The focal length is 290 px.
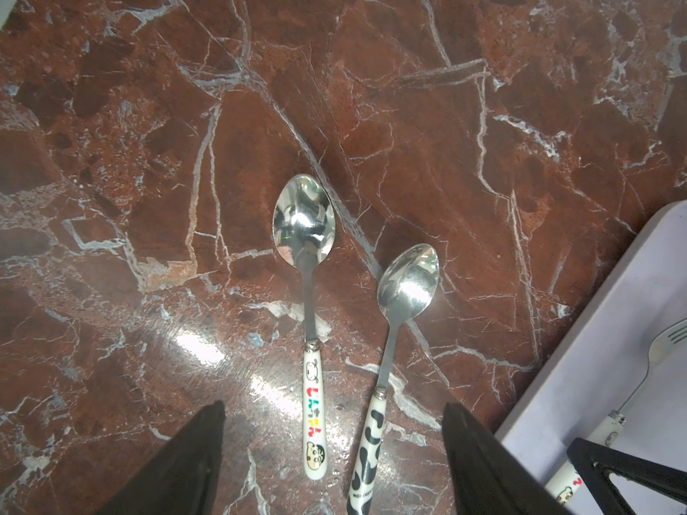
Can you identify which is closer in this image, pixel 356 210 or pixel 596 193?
pixel 356 210

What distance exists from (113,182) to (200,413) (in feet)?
0.466

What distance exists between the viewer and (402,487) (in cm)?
21.0

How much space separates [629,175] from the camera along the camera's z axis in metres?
0.214

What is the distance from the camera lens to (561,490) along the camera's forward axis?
0.709ft

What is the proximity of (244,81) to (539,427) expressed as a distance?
0.299 meters

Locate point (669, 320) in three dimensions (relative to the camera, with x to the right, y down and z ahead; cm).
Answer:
(24.4, 4.4, 22.8)

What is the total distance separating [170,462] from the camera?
68 mm

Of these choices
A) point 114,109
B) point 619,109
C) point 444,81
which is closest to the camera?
point 114,109

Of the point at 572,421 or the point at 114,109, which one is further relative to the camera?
the point at 572,421

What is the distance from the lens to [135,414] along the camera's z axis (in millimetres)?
174

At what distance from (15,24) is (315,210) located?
0.182 m

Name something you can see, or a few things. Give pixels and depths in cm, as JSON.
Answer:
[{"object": "matching cartoon handle", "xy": [314, 412], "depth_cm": 18.2}, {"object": "cow-print handle", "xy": [369, 448], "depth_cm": 19.0}]

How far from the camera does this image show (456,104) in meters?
0.188

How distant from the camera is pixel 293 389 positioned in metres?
0.189

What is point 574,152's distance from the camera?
205 millimetres

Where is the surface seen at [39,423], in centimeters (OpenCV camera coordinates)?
(-18.3, 9.3, 16.5)

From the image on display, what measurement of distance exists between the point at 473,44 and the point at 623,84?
0.113 m
